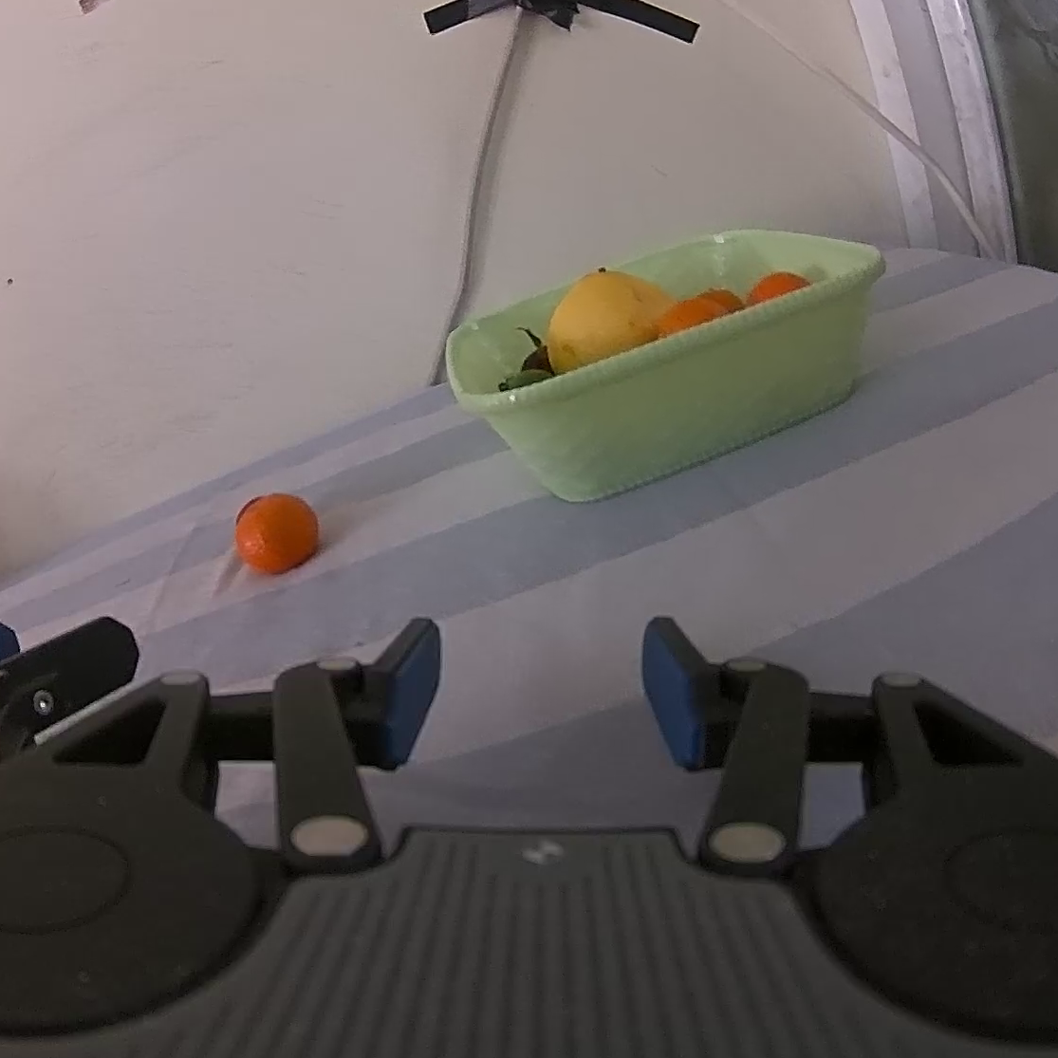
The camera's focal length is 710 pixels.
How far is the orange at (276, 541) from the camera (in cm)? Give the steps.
True size ≈ 3.5 cm
Endpoints: (276, 493), (276, 573)
Size in the image = 573 - 493 = 80 px
Depth = focal length * true size / size in the image = 710 * 3.5 / 80 = 31.1 cm
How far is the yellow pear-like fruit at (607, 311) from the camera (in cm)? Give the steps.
True size ≈ 5.6 cm
Endpoints: (546, 334), (664, 291)
Size in the image = sqrt((664 - 546)^2 + (334 - 291)^2) = 126 px
Depth = focal length * true size / size in the image = 710 * 5.6 / 126 = 31.6 cm
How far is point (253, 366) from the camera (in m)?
0.494
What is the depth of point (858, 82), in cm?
47.5
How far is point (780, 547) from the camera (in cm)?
19.7
